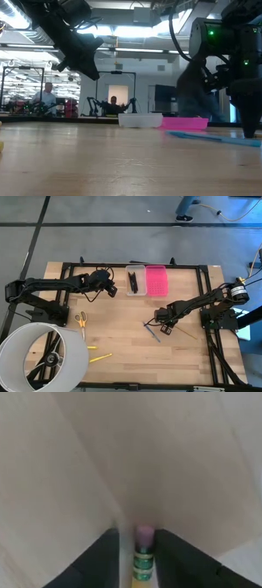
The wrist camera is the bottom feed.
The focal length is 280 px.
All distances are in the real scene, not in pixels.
Question: How far off is point (222, 464) from point (259, 477)?
Answer: 1.5 centimetres.

Question: From the camera, how far is point (7, 498)?
A. 15.6 centimetres
B. 6.2 centimetres
C. 24.9 centimetres
D. 9.8 centimetres
Answer: D

Question: Point (146, 478): less than 5 centimetres from camera?
A. No
B. Yes
Answer: A

Question: In this picture, how far from the camera is point (171, 559)?
A. 29.8 centimetres
B. 19.2 centimetres
C. 8.0 centimetres
D. 12.4 centimetres
Answer: C

Question: the depth at point (222, 464)?
A. 10.1 centimetres
B. 2.2 centimetres
C. 21.9 centimetres
D. 4.7 centimetres
Answer: A

Question: How far back from the lens is point (259, 477)?
A. 10.4 centimetres
B. 5.5 centimetres
Answer: A

